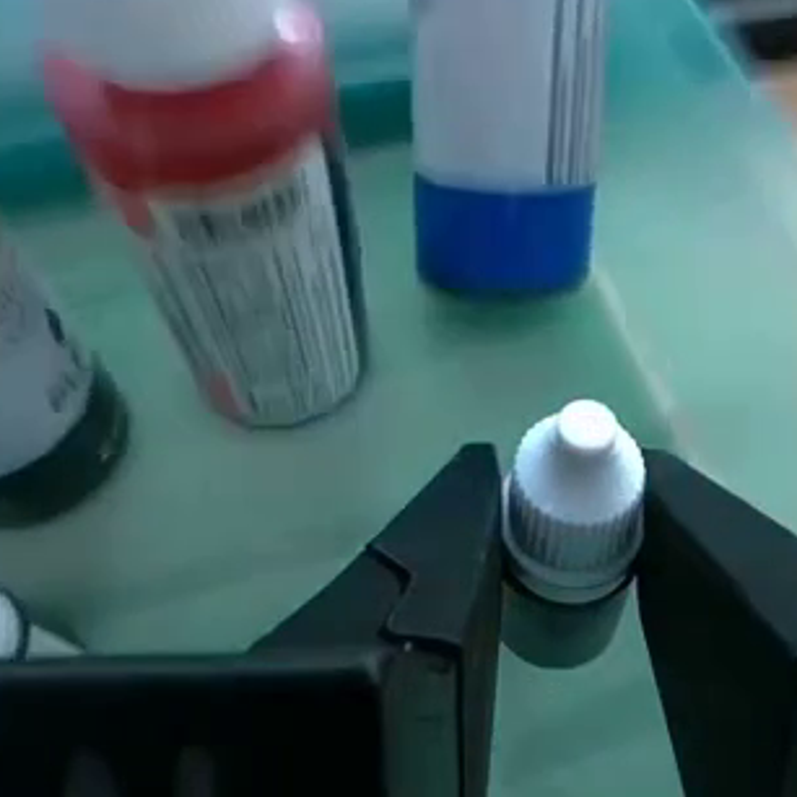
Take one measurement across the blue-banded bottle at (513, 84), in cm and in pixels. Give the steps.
Physical size ~ 3.3 cm
Opposite edges: (414, 84), (600, 84)
Size in the image = 600 - 414 = 186 px
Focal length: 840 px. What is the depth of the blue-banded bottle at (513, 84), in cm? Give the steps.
Distance = focal length * physical size / size in the image = 840 * 3.3 / 186 = 14.9 cm
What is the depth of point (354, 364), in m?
0.156
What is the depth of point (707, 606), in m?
0.079
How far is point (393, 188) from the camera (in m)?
0.194
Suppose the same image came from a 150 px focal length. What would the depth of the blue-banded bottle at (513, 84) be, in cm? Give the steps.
Distance = focal length * physical size / size in the image = 150 * 3.3 / 186 = 2.7 cm
